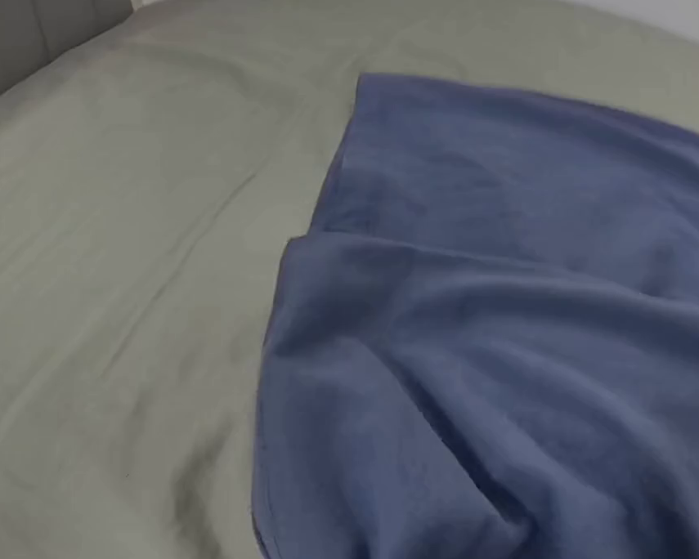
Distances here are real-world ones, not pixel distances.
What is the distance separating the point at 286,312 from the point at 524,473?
0.096 meters

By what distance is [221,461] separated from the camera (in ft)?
0.429

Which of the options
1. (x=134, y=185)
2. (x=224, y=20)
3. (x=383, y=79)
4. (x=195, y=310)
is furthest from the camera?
(x=224, y=20)

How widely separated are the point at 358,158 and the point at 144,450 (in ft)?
0.588

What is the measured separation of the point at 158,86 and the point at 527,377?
0.393 metres

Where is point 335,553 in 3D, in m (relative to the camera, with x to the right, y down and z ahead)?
(-0.004, 0.067, 0.101)

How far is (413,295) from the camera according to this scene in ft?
0.552

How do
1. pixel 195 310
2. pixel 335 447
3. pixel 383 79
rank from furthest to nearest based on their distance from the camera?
pixel 383 79 → pixel 195 310 → pixel 335 447

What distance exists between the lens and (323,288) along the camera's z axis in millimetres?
169

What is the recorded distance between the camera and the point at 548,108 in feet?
0.925

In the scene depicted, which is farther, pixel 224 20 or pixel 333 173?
pixel 224 20

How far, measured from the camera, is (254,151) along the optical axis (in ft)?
0.877

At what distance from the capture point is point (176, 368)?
6.21 inches

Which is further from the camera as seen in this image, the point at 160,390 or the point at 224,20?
the point at 224,20

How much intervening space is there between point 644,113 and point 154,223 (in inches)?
14.81

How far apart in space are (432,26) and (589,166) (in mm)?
330

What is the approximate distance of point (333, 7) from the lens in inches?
22.65

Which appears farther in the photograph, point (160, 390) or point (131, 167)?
point (131, 167)

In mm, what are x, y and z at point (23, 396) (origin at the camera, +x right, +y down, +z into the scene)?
(-131, 38, 153)

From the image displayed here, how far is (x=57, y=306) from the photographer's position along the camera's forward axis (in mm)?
188

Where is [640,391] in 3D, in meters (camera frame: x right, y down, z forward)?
(0.105, 0.034, 0.143)

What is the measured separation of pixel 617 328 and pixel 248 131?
23.7 cm

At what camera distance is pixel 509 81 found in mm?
352
